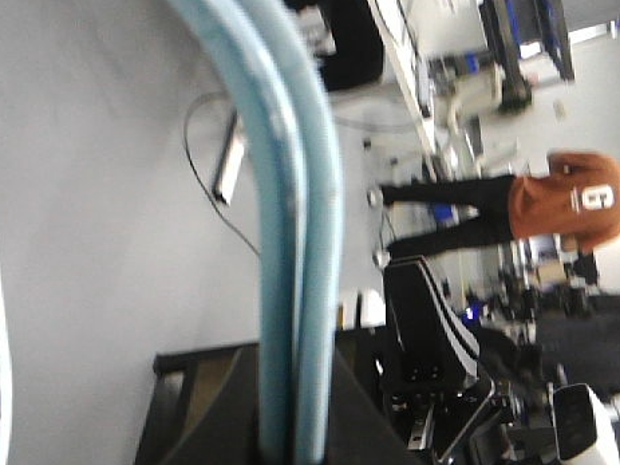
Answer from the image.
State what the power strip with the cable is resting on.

The white power strip is lying on the grey floor.

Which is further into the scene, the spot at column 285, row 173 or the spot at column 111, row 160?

spot at column 111, row 160

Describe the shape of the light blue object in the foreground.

Long, curved and tube-like

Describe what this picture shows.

A sideways view of a busy indoor space with a grey floor, a blurry light blue curved object up close, a black chair, cables, and a person in an orange shirt and dark trousers standing in the background.

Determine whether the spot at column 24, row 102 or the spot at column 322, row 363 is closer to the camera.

spot at column 322, row 363

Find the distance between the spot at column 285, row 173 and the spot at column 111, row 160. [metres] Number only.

1.691

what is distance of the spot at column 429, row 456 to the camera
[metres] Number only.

0.368

